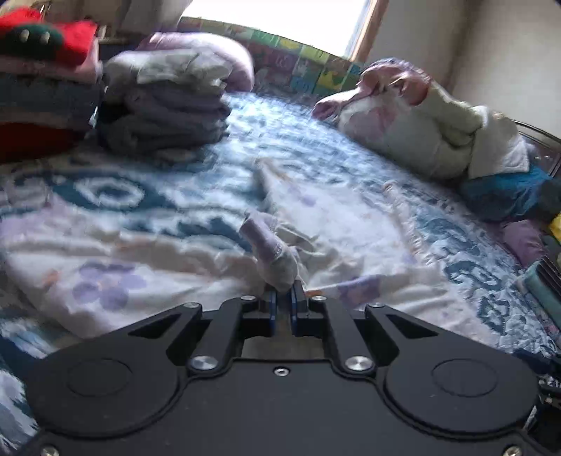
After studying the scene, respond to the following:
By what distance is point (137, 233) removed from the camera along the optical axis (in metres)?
0.194

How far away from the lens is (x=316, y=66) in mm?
1528

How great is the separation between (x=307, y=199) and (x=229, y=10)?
5.641 feet

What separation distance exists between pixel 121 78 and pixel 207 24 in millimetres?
1504

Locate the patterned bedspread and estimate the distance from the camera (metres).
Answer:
(316, 140), 0.587 metres

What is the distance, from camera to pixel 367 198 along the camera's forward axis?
38.4 cm

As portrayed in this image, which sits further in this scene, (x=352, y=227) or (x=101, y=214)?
(x=352, y=227)

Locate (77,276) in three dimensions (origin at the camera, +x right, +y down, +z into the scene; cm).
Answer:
(-14.2, 3.5, 14.0)

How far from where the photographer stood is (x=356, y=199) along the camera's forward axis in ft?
1.187

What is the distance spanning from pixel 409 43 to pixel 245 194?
194.8 cm

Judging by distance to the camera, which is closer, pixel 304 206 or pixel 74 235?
pixel 74 235

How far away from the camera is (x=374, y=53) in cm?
145.4

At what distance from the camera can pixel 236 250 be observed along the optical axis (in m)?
0.227

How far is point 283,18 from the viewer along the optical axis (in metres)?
1.346

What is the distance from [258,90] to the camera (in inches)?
43.37

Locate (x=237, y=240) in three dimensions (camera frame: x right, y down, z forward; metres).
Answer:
(-0.040, 0.012, 0.241)

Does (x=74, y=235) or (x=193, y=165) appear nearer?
(x=74, y=235)

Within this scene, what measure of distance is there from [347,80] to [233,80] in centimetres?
90.5
